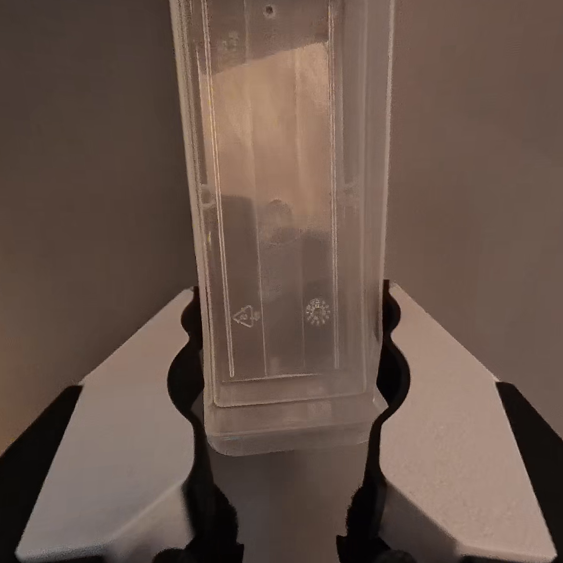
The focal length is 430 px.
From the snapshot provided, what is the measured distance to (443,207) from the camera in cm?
17.5

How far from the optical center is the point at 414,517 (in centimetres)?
6.2

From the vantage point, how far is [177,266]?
0.171 meters

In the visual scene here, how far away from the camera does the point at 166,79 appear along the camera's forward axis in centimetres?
15.2

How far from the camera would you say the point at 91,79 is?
0.150 m

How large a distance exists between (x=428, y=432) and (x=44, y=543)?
6.5 cm

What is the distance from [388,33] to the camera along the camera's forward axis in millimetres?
137

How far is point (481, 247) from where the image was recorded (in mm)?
181

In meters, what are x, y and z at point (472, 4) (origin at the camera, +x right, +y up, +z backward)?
(0.065, 0.092, -0.155)

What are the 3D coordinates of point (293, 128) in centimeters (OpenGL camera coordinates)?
(0.4, 4.9, -14.8)

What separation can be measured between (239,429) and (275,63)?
0.115 m

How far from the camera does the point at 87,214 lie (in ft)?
0.531

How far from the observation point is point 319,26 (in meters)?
0.144

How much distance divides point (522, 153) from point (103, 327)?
17.9 cm

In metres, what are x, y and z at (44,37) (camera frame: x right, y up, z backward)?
(-0.073, 0.074, -0.146)

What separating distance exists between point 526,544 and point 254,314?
0.353 ft
